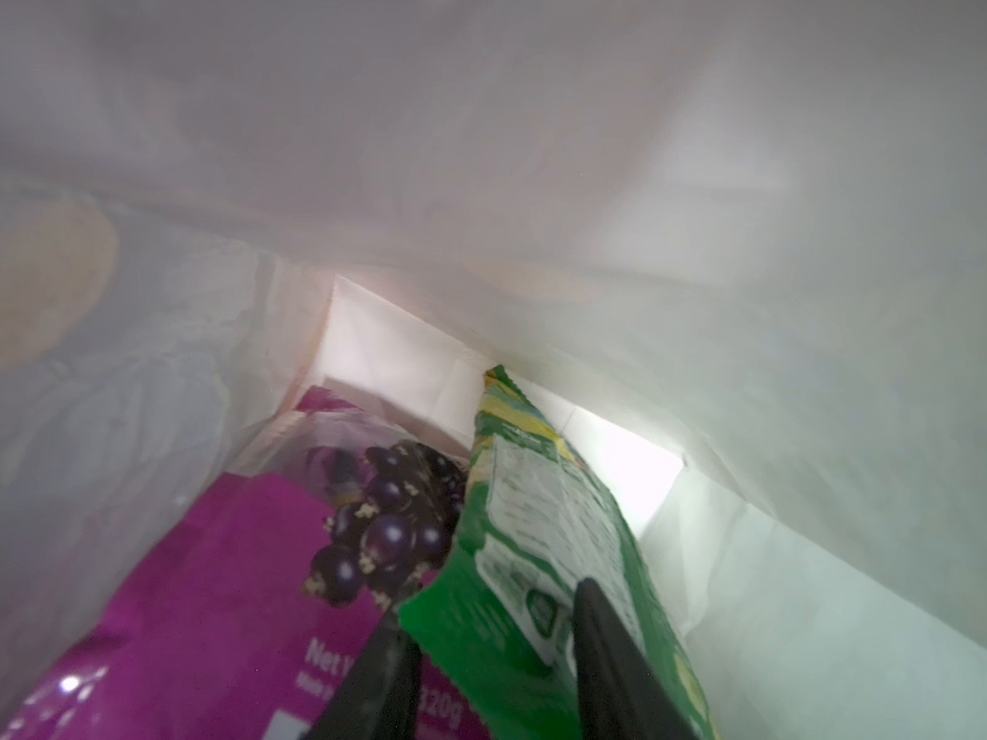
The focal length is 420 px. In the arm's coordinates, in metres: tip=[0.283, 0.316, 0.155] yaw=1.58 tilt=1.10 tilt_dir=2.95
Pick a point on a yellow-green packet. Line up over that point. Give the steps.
Yellow-green packet: pixel (526, 521)
Spot straight below the gripper: (502, 599)
Gap right in the image ~ 0.008 m
Gap up in the image ~ 0.018 m
Image right, in the arm's axes = (cos(yaw), sin(yaw)) = (cos(1.58), sin(1.58)) = (-0.009, 1.000)
Image up, in the arm's axes = (-sin(yaw), cos(yaw)) = (-1.000, -0.009)
Move = gap right * image right + gap up * image up = 0.008 * (-0.009, 1.000) + 0.018 * (-1.000, -0.009) = (-0.018, 0.008) m
New position = tip + move = (0.283, 0.316) + (-0.018, 0.008) = (0.265, 0.324) m
Length of the move = sqrt((-0.018)**2 + 0.008**2) = 0.01970 m
Lined up before moving (within 0.02 m)? 0.01970 < 0.02, so yes
